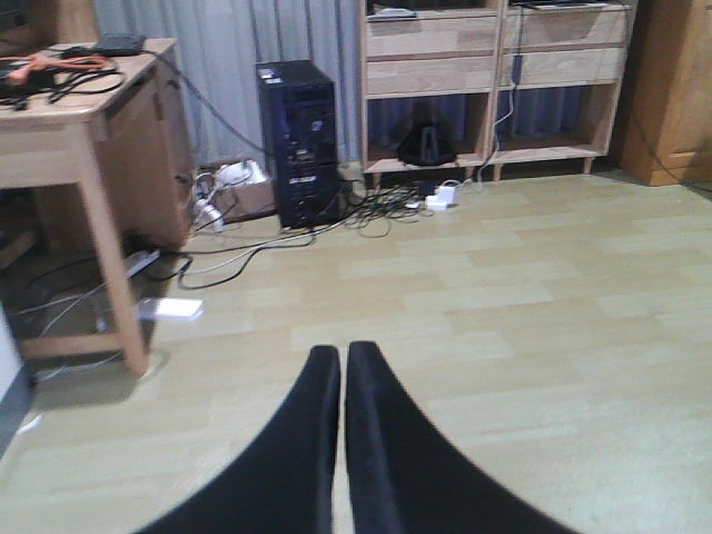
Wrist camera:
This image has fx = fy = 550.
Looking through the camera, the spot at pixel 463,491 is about 6.6 centimeters away.
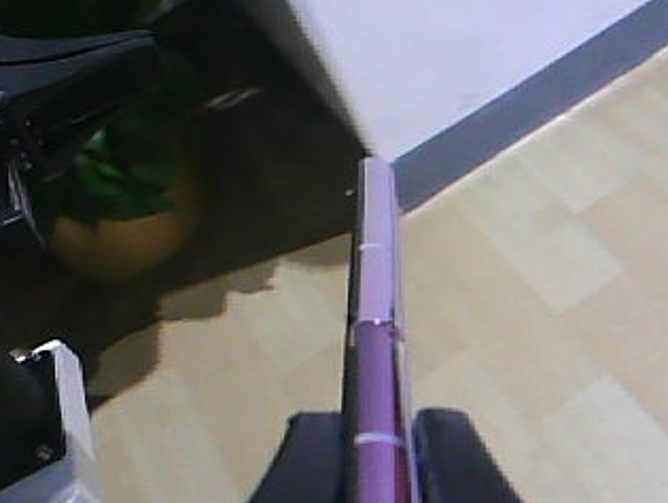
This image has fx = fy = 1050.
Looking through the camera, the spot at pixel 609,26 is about 157.8 centimeters away.
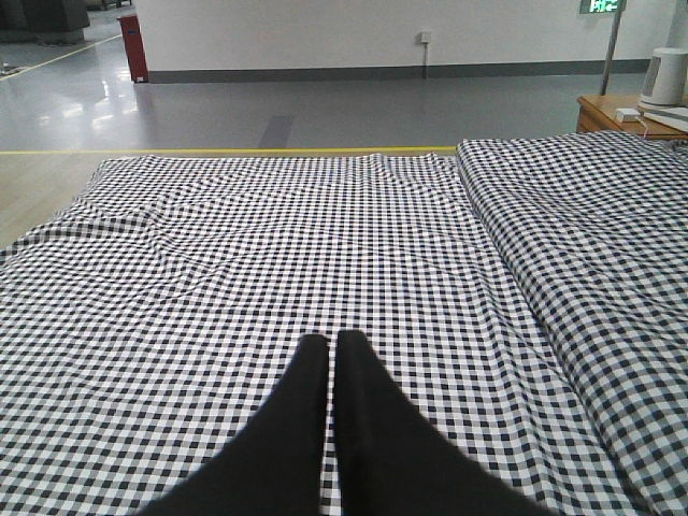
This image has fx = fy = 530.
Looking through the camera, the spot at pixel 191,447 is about 64.8 centimeters away.
